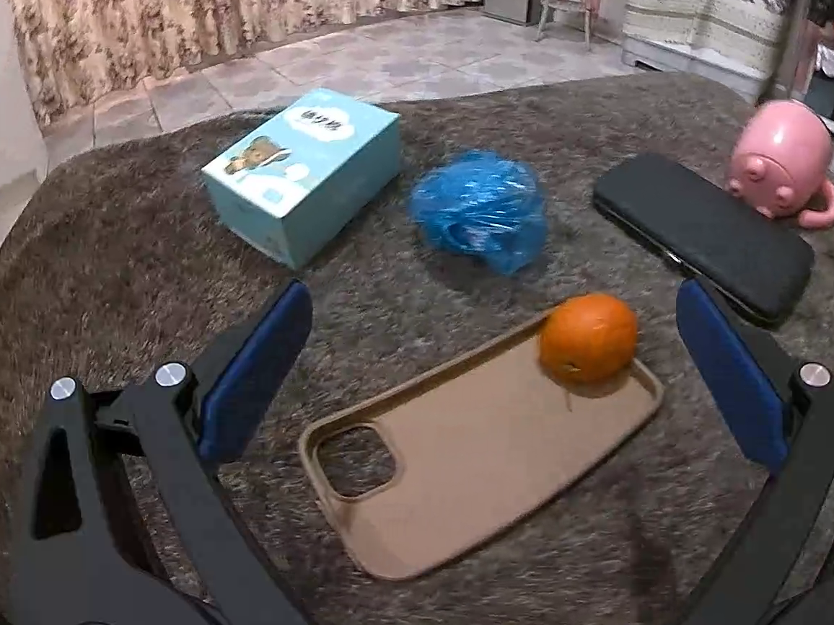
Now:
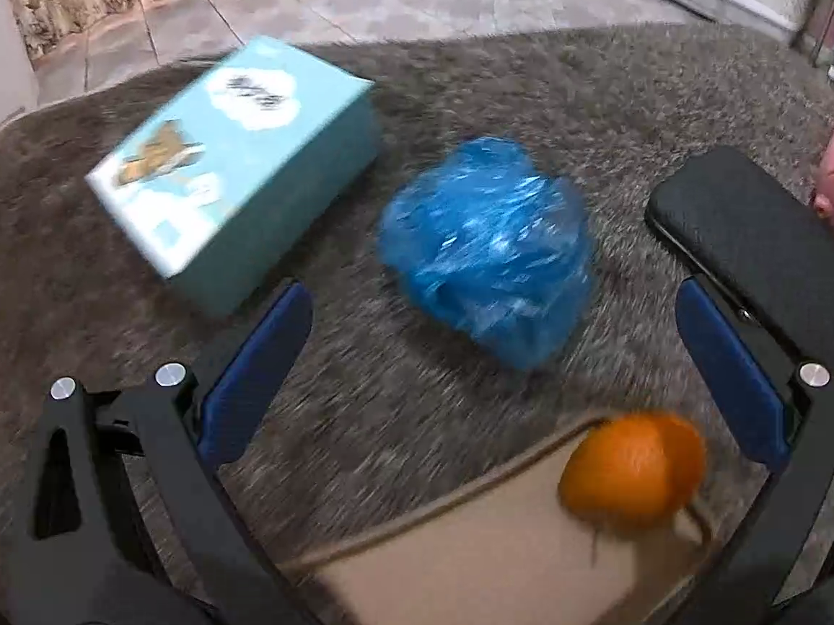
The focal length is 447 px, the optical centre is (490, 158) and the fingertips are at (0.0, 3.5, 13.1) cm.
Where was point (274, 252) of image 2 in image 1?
[339, 222]
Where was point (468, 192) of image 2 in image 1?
[466, 172]
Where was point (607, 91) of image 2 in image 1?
[562, 124]
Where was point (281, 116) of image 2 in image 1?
[342, 133]
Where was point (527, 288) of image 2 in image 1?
[505, 219]
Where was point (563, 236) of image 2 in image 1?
[526, 189]
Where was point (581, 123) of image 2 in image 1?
[542, 145]
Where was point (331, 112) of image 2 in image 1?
[377, 131]
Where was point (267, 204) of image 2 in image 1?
[337, 184]
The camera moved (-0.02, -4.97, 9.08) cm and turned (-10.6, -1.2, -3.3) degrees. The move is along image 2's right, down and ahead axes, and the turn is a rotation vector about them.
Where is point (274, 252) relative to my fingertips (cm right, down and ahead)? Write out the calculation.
In image 1: (339, 222)
Lens distortion: large, but it has little effect on this depth
Without the rotation = (339, 222) rotated by (10.6, 1.2, 3.3) degrees = (349, 130)
Shift in y = 130 - 252 = -122 px
Pixels from centre = 130 - 158 = -28 px
Depth = (focal length · move down - pixels from centre · move ahead) / shift = (447 · (-4.97) - (-28) · 9.08) / (-122) = (-2221.59 - (-254.24)) / (-122) = -1967.35 / (-122) = 16.1 cm
Right of the camera ≈ -8.6 cm
Down from the camera ≈ 3.8 cm
Offset = (right, down, depth) - fingertips = (-8.6, 3.8, 16.1) - (0.0, 3.5, 13.1) = (-8.6, 0.3, 3.0) cm
Between the fingers? no
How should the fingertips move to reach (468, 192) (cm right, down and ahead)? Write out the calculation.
In image 1: (466, 172)
Lens distortion: small
Without the rotation = (466, 172) rotated by (10.6, 1.2, 3.3) degrees = (477, 88)
Shift in y = 88 - 192 = -104 px
Pixels from centre = 88 - 158 = -70 px
Depth = (focal length · move down - pixels from centre · move ahead) / shift = (447 · (-4.97) - (-70) · 9.08) / (-104) = (-2221.59 - (-635.6)) / (-104) = -1585.99 / (-104) = 15.2 cm
Right of the camera = (x - centre x) · depth / focal length = (468 - 490) · 15.2 / 447 = -0.7 cm
Down from the camera = (y - centre y) · depth / focal length = (192 - 158) · 15.2 / 447 = 1.2 cm
Offset = (right, down, depth) - fingertips = (-0.7, 1.2, 15.2) - (0.0, 3.5, 13.1) = (-0.7, -2.3, 2.1) cm
Between the fingers? no
